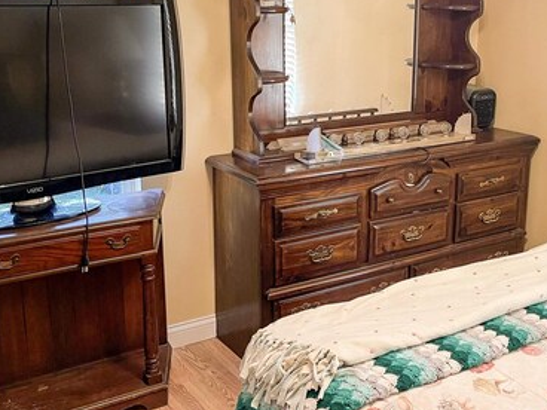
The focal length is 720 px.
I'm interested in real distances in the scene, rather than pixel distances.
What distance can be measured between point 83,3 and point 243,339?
155 centimetres

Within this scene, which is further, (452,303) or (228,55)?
(228,55)

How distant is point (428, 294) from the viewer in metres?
2.22

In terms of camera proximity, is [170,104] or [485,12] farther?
[485,12]

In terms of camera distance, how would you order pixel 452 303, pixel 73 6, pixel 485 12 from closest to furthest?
pixel 452 303 < pixel 73 6 < pixel 485 12

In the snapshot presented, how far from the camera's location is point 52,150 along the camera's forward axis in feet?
8.67

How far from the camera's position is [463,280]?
231 centimetres

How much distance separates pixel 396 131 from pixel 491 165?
0.51 m

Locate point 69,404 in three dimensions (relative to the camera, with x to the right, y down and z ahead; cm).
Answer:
(-76, 74, 281)

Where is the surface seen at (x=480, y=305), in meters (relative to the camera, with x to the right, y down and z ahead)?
(0.61, 0.30, 2.10)

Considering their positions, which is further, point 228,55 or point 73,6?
point 228,55

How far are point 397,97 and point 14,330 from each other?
2079 millimetres

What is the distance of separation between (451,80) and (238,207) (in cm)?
147

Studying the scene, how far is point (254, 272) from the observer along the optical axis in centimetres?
304

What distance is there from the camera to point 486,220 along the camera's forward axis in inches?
142

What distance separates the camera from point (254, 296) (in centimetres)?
308

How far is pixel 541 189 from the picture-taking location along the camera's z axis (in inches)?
145

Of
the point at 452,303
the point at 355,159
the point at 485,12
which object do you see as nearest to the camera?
the point at 452,303

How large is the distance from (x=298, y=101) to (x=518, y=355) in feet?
5.79

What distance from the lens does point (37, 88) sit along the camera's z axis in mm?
2568

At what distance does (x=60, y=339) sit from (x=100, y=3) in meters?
1.36

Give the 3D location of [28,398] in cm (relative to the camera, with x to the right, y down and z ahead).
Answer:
(-92, 73, 286)

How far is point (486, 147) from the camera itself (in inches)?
136
